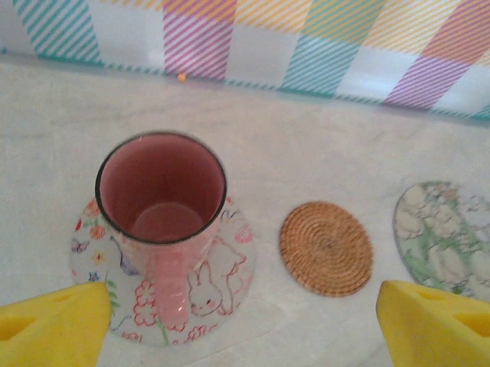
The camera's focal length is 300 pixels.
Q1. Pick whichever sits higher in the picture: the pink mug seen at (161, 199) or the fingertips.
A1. the pink mug seen at (161, 199)

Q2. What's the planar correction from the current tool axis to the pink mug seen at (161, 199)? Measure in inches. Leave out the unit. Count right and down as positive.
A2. -3.1, 2.8

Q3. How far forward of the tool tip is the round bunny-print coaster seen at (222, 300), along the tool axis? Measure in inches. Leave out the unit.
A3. 5.5

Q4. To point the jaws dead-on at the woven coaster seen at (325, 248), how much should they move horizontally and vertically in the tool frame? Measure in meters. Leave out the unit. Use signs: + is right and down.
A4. 0.092, 0.134

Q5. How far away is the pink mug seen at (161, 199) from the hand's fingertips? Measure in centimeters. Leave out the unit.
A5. 21.9

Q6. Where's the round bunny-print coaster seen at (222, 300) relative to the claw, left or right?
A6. left

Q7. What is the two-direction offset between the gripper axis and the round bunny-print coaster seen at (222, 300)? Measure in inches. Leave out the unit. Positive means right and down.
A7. -0.7, 5.9

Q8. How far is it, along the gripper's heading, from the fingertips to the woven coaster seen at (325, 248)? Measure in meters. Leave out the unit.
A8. 0.195

